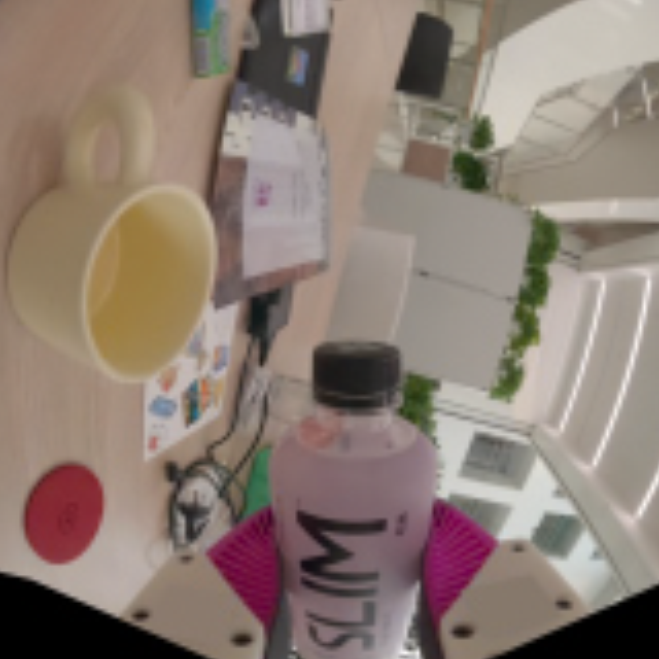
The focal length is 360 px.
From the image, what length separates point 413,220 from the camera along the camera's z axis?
2.76 m

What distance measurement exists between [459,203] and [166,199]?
2.90 meters

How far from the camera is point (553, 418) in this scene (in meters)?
6.23

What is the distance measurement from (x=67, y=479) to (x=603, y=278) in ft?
25.96

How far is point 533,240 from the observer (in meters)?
2.57

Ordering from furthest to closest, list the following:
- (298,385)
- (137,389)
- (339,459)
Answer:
(298,385) → (137,389) → (339,459)

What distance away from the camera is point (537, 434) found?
5820 millimetres

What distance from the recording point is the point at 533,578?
0.07 meters

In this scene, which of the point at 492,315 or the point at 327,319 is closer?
the point at 327,319

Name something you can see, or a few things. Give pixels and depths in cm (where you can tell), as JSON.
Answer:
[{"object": "light table", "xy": [14, 105]}, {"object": "pale yellow cup", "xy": [133, 278], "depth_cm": 18.8}, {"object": "small blue-grey block", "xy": [212, 30]}, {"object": "black cap", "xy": [360, 376], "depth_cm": 9.3}, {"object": "green plant", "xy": [533, 298], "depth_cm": 265.3}, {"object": "clear plastic bottle", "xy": [352, 516]}]

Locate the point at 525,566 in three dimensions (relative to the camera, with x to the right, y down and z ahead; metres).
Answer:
(0.054, 0.066, 0.073)

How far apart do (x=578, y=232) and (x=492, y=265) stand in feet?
18.21

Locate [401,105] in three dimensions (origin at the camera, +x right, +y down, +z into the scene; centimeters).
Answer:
(69.3, -233.5, 312.7)

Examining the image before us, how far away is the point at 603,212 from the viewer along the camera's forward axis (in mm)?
4436

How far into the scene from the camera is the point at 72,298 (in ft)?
0.37

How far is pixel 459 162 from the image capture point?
275.7cm

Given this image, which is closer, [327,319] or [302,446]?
[302,446]

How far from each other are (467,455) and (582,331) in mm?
3521
